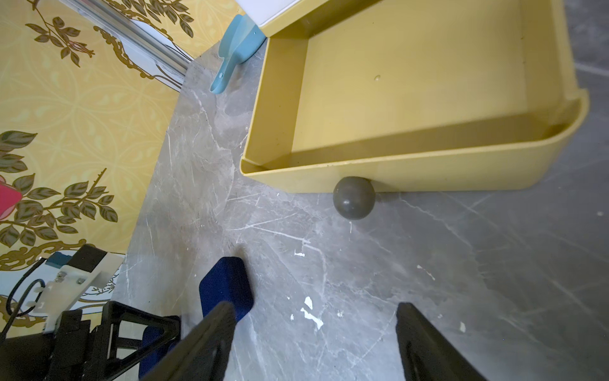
* **in-plane offset from the gripper axis to the dark grey knob @ [354, 197]:** right 0.027 m, up 0.023 m
* **the dark grey knob @ [354, 197] forward offset from the gripper tips along the gripper's pointing direction:** 0.060 m
